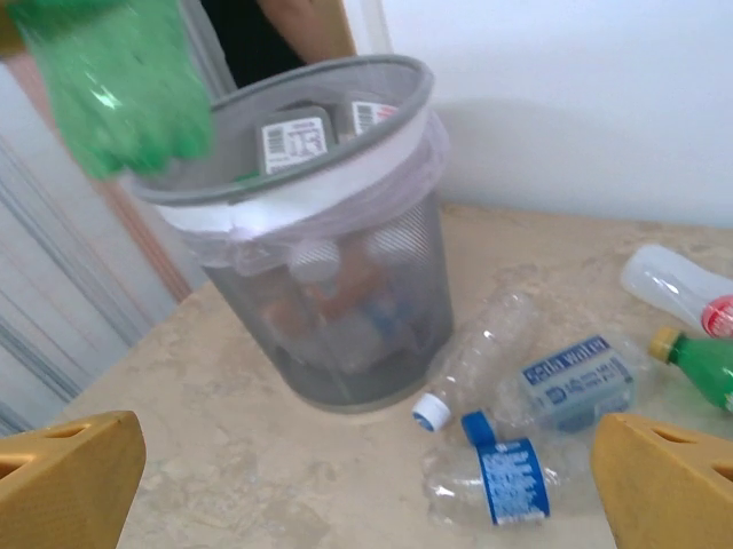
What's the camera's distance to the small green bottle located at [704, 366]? 0.359m
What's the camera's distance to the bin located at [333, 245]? 0.322m
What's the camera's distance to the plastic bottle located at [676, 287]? 0.422m
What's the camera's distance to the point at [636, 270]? 0.449m
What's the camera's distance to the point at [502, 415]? 0.377m
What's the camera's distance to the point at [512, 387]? 0.384m
